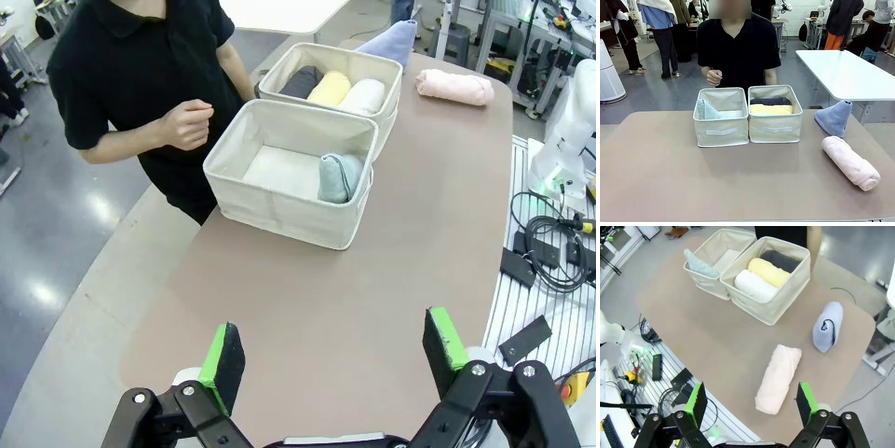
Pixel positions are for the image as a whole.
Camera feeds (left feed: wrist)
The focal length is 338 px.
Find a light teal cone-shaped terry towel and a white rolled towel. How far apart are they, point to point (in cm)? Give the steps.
Light teal cone-shaped terry towel: at (340, 178), depth: about 52.7 cm
White rolled towel: at (363, 95), depth: about 72.6 cm
Offset in the image plane: about 24.0 cm
Depth offset = 72.6 - 52.7 = 19.9 cm
Distance = sqrt(offset in the image plane^2 + depth offset^2) = sqrt(24.0^2 + 19.9^2) = 31.2 cm
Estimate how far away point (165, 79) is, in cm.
60.1
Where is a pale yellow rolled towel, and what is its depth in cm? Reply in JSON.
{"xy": [331, 90], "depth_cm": 74.5}
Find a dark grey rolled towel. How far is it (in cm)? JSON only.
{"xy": [300, 81], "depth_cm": 78.7}
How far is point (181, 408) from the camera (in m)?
0.087
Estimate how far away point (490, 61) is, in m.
2.064
